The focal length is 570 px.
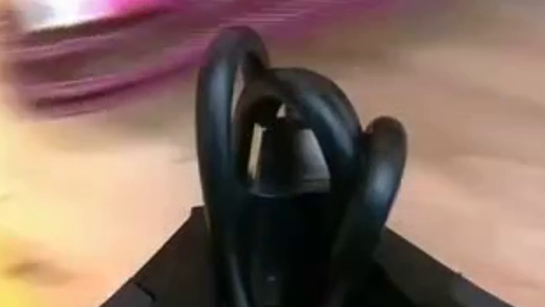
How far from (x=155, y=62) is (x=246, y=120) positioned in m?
0.04

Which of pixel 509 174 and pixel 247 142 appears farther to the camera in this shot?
pixel 509 174

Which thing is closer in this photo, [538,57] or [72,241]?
[538,57]

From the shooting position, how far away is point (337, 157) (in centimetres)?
7.9

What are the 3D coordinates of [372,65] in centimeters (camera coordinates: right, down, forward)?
(2.2, -2.0, 12.8)

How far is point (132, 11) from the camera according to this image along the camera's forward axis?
0.380 ft

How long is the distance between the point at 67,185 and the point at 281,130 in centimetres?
9.0

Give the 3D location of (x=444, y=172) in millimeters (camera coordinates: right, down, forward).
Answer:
(40, 4, 136)

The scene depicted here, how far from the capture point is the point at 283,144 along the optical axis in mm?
87

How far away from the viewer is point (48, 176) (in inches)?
6.09

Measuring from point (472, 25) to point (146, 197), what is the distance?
0.09 m

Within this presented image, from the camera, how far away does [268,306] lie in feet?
0.30

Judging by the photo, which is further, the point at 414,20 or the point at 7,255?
the point at 7,255

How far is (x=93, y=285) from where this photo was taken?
169mm

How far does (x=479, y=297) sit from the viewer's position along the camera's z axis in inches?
2.83

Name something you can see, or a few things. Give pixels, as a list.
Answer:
- black looped cable [276, 148]

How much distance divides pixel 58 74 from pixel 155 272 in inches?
2.78

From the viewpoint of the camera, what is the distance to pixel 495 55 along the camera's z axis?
0.12 metres
